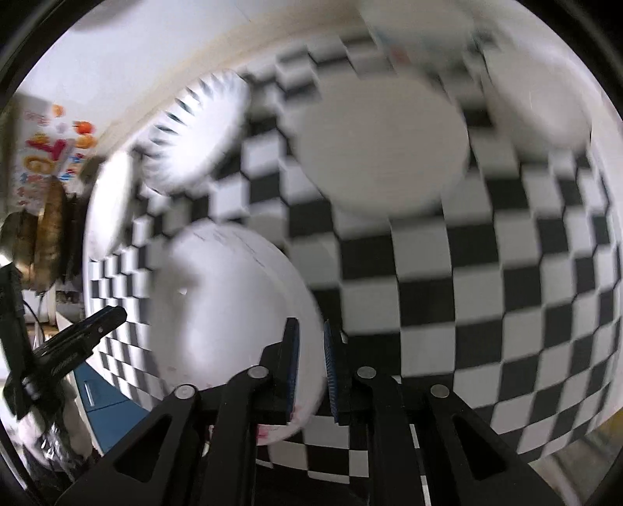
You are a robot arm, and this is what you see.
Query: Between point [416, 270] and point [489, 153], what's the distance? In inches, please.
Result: 5 in.
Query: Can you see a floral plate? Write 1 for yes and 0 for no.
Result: 1
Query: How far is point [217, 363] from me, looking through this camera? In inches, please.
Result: 7 in.
